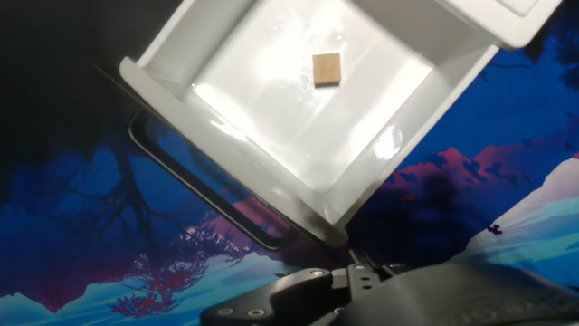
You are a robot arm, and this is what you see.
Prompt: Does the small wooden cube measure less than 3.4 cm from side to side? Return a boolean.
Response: True

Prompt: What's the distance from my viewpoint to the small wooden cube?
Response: About 29.6 cm.

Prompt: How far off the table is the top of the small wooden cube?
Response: About 12.5 cm.

